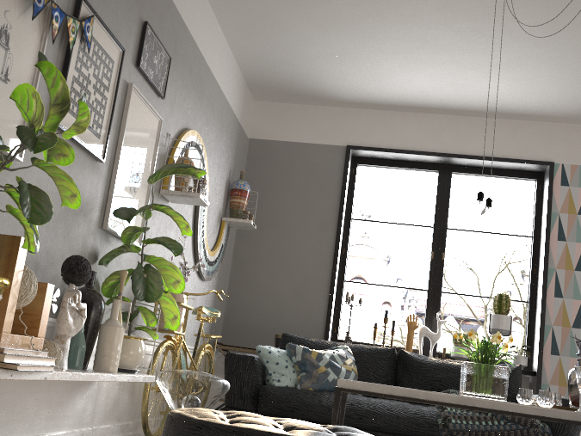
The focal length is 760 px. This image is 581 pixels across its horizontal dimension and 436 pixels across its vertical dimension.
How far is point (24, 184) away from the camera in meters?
2.23

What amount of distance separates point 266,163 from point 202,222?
5.24ft

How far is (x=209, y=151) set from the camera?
5.87m

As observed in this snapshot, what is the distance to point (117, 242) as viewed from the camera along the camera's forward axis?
412 cm

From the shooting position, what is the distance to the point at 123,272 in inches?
144

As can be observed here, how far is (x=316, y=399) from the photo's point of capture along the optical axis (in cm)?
503

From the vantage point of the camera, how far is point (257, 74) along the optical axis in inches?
261

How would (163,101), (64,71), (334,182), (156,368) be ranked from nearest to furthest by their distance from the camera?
(64,71) → (163,101) → (156,368) → (334,182)

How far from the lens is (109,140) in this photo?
3.86 meters

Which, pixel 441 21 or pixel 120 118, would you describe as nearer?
pixel 120 118

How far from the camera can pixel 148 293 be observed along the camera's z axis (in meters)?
3.79

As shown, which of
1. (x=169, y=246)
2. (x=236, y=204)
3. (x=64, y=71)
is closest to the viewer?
(x=64, y=71)

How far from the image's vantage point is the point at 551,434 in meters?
4.79

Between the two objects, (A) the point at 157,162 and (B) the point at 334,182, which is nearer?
(A) the point at 157,162

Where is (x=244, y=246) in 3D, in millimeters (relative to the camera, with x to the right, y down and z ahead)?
(-431, 262, 7025)

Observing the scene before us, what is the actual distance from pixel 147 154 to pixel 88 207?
0.80 metres

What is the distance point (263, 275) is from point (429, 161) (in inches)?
73.4

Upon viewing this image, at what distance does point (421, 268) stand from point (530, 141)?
31.1 meters

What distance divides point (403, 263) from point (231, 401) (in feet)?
109

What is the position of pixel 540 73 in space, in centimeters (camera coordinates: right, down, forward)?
(192, -111, 594)

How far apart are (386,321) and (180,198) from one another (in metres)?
2.73

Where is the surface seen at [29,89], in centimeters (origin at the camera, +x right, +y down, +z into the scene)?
(-86, -42, 246)
